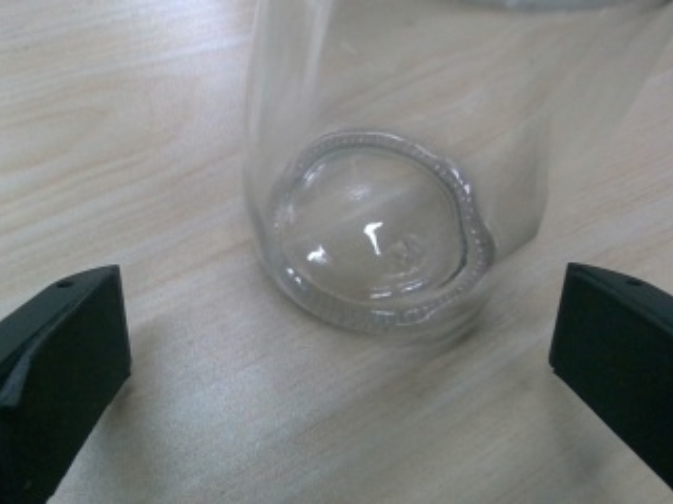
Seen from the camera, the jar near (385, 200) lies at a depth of 12.7 cm.
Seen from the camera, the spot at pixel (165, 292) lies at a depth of 10.6 cm.
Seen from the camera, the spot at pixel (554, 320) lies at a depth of 11.6 cm.
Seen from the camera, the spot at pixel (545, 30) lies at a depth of 17.5 cm.
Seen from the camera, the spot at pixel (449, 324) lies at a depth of 11.1 cm.
